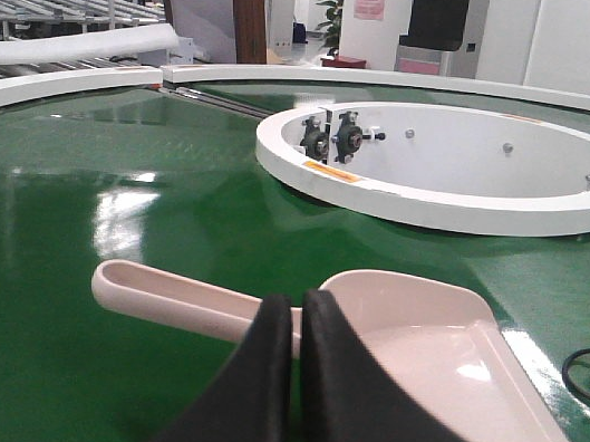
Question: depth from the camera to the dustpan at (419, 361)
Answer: 40.0 centimetres

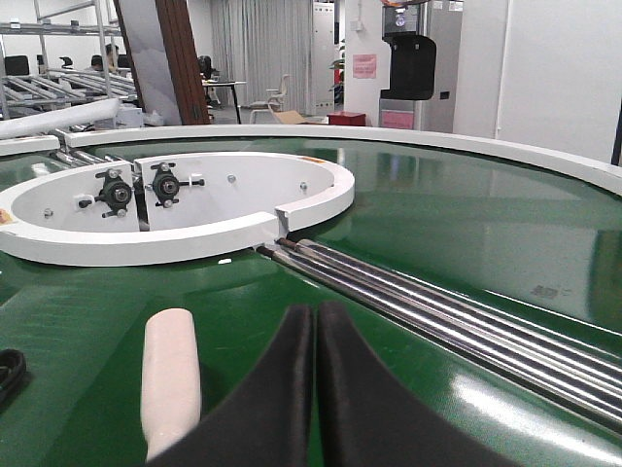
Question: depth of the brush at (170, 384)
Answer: 31.1 centimetres

